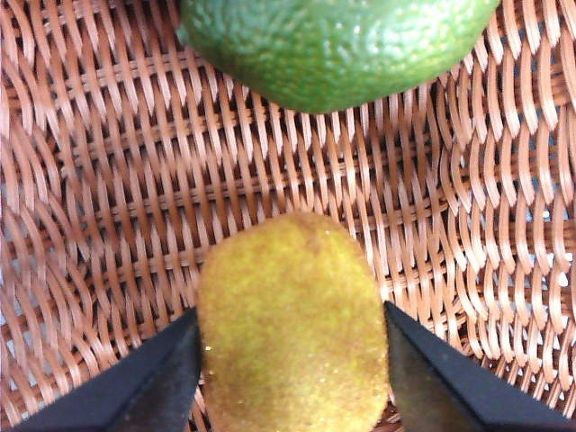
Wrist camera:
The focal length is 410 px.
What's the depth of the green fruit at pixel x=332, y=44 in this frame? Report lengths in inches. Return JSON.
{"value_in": 3.8}
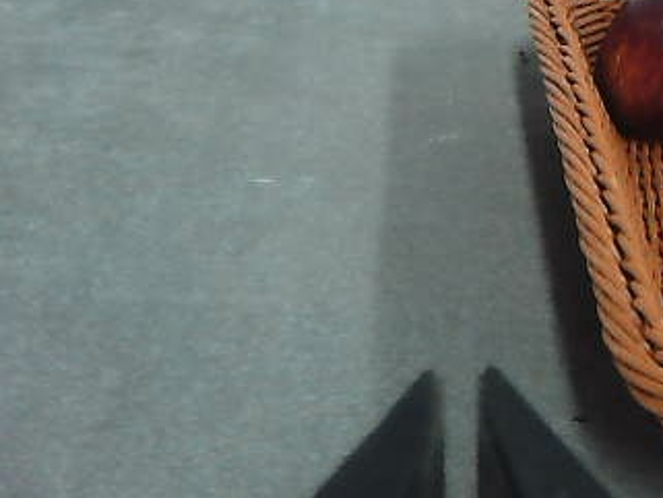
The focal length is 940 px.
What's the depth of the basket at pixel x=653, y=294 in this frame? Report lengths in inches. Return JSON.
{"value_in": 9.0}
